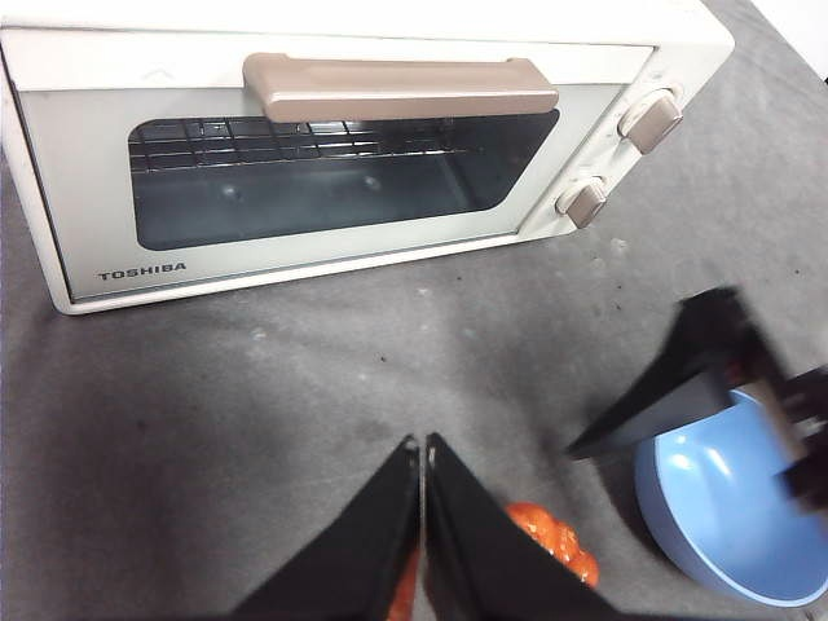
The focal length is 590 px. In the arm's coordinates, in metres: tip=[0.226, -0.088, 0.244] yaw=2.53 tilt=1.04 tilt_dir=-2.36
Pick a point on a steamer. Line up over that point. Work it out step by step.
Steamer: at (79, 167)
Going straight down, the gripper lands: below the image
Error right in the image ≈ -0.121 m
Error up in the image ≈ 0.136 m
Image right, in the arm's axes = (cos(yaw), sin(yaw)) = (cos(2.53), sin(2.53)) = (-0.819, 0.574)
Image up, in the arm's axes = (-sin(yaw), cos(yaw)) = (-0.574, -0.819)
Move = error right * image right + error up * image up = -0.121 * (-0.819, 0.574) + 0.136 * (-0.574, -0.819) = (0.021, -0.181) m
New position = tip + move = (0.226, -0.088) + (0.021, -0.181) = (0.247, -0.269) m
Length of the move = sqrt(0.021^2 + (-0.181)^2) = 0.182 m
Lined up already (within 0.02 m)? 0.182 >= 0.02, so no
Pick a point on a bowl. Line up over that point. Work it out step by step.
Bowl: at (723, 516)
Going straight down, the gripper lands: below the image
Error right in the image ≈ 0.281 m
Error up in the image ≈ 0.082 m
Image right, in the arm's axes = (cos(yaw), sin(yaw)) = (cos(2.53), sin(2.53)) = (-0.819, 0.574)
Image up, in the arm's axes = (-sin(yaw), cos(yaw)) = (-0.574, -0.819)
Move = error right * image right + error up * image up = 0.281 * (-0.819, 0.574) + 0.082 * (-0.574, -0.819) = (-0.277, 0.094) m
New position = tip + move = (0.226, -0.088) + (-0.277, 0.094) = (-0.051, 0.006) m
Length of the move = sqrt((-0.277)^2 + 0.094^2) = 0.293 m
Lined up already (within 0.02 m)? 0.293 >= 0.02, so no
